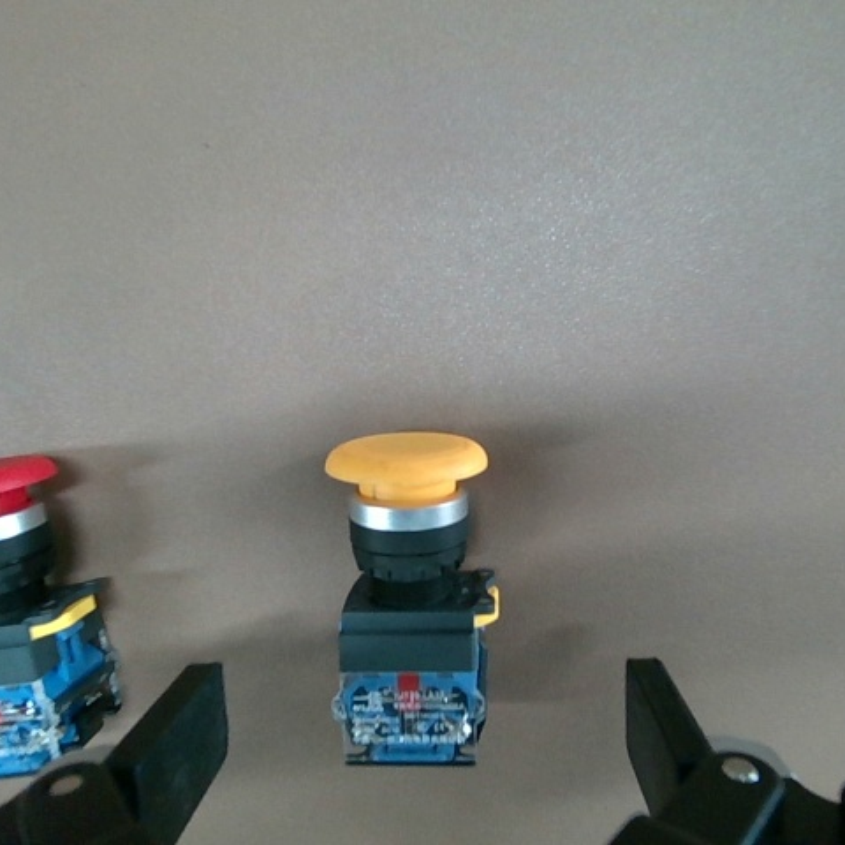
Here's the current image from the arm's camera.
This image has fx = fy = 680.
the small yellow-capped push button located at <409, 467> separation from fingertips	51 millimetres
